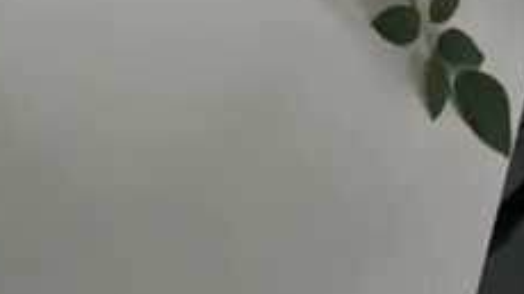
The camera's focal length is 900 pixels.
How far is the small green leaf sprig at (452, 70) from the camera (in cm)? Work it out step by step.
Actual size ≈ 13.1 cm
Endpoints: (413, 3), (500, 153)
Apparent size = √((500 − 413)² + (153 − 3)²) = 173 px
Distance = focal length × actual size ÷ apparent size = 900 × 13.1 ÷ 173 = 68.2 cm
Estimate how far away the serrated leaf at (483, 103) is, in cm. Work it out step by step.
Actual size ≈ 6.5 cm
Endpoints: (461, 74), (510, 140)
Apparent size = √((510 − 461)² + (140 − 74)²) = 82 px
Distance = focal length × actual size ÷ apparent size = 900 × 6.5 ÷ 82 = 71.3 cm
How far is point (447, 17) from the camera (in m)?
0.698
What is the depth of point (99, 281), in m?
0.394
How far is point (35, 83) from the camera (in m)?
0.422
